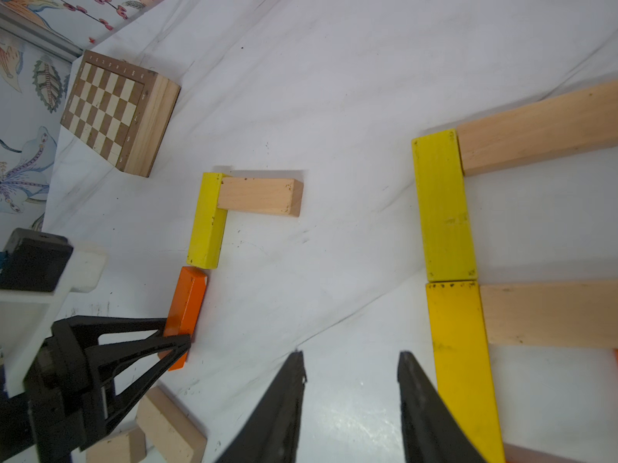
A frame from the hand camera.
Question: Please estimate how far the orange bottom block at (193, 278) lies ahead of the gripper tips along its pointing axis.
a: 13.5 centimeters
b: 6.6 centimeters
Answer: a: 13.5 centimeters

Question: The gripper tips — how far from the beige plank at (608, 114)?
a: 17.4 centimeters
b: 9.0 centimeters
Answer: a: 17.4 centimeters

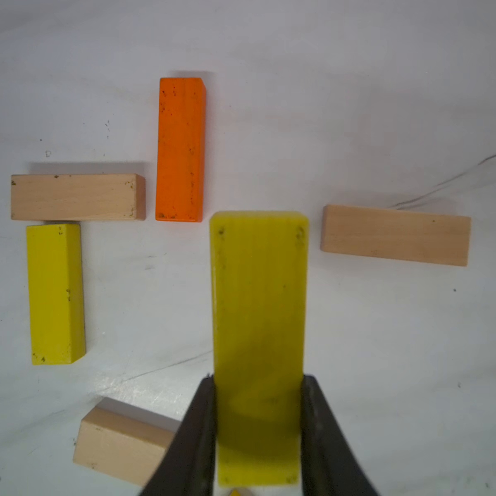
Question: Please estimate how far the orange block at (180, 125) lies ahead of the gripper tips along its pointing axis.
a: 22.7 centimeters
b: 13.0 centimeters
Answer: b: 13.0 centimeters

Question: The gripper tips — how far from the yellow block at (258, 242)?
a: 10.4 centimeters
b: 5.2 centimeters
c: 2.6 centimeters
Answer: b: 5.2 centimeters

